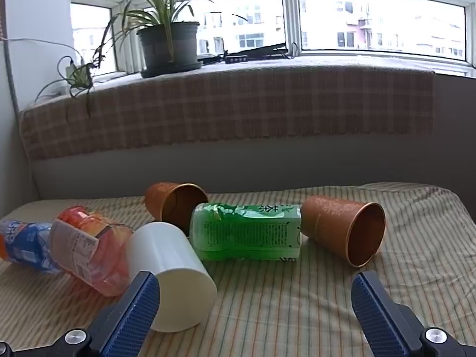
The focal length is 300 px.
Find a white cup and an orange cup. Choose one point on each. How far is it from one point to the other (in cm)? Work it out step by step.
White cup: at (173, 276), depth ≈ 22.8 cm
Orange cup: at (345, 229), depth ≈ 28.4 cm
Gap across the image ≈ 15.5 cm
Depth gap = 28.4 - 22.8 = 5.6 cm
Total distance = sqrt(gap across the image^2 + depth gap^2) = sqrt(15.5^2 + 5.6^2) = 16.5 cm
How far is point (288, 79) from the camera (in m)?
0.505
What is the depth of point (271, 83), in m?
0.511
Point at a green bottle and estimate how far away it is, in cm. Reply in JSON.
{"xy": [247, 234], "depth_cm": 30.9}
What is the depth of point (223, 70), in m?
0.510
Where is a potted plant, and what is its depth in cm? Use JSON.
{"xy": [168, 40], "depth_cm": 50.9}
